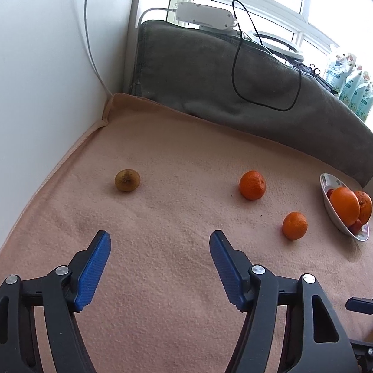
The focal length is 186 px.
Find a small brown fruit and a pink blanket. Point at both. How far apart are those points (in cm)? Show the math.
Small brown fruit: at (128, 179), depth ≈ 20.8 cm
Pink blanket: at (164, 286), depth ≈ 14.5 cm
Gap in the image plane ≈ 10.2 cm
Depth gap = 20.8 − 14.5 = 6.3 cm
Distance = √(gap in the image plane² + depth gap²) = √(10.2² + 6.3²) = 12.0 cm
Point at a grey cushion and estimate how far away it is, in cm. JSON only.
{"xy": [224, 84], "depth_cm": 30.9}
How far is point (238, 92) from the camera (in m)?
0.308
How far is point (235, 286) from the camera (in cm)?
6.8
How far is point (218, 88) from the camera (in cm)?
32.0
